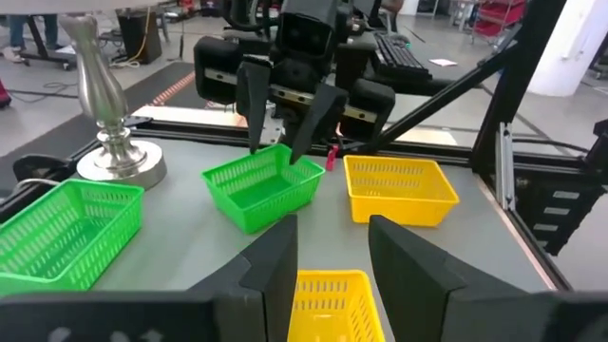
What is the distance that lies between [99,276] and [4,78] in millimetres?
4635

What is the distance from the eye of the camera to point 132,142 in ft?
1.82

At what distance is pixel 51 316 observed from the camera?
3.5cm

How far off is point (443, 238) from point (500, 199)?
16.2 centimetres

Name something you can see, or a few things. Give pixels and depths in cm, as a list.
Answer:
- green basket (261,185): 51.7 cm
- yellow basket (327,303): 31.5 cm
- table (180,248): 40.3 cm

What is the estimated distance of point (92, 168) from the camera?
1.587ft

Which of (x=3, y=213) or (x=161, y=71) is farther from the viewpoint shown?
(x=161, y=71)

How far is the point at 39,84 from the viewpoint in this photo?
340.8 cm

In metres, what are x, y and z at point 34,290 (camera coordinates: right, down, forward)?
(-0.259, 0.111, 0.290)

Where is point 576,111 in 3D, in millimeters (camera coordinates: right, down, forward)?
(3170, -733, 3578)

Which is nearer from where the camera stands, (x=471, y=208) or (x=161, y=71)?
(x=471, y=208)

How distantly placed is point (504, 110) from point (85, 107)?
675 millimetres

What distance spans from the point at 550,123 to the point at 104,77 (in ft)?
13.25

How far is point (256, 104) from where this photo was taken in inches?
10.64

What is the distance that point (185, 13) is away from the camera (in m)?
5.55

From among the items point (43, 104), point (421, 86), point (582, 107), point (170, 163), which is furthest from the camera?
point (582, 107)

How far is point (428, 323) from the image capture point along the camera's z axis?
0.07m

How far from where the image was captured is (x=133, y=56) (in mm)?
4282
